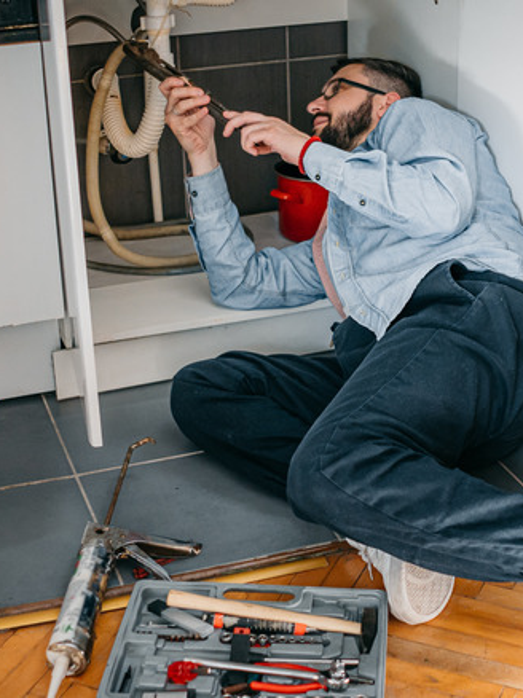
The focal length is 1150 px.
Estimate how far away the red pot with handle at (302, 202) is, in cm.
250.6
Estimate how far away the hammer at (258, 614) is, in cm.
155.7
